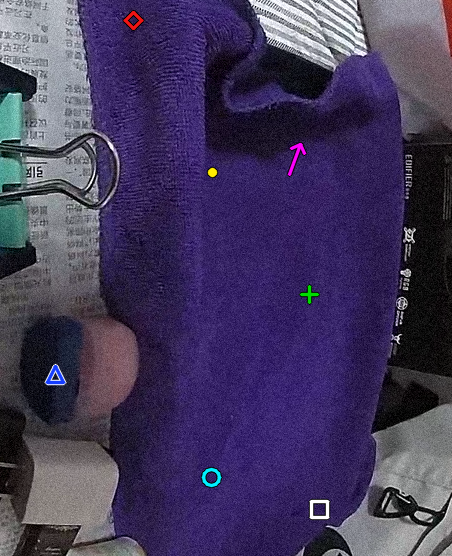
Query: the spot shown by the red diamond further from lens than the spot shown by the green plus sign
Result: No
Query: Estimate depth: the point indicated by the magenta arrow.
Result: 21.9 cm
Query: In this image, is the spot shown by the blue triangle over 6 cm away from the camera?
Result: Yes
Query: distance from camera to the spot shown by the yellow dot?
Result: 17.1 cm
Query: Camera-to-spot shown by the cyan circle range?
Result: 21.8 cm
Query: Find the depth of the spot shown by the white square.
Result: 31.2 cm
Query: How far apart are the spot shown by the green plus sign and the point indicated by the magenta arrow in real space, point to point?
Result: 8.8 cm
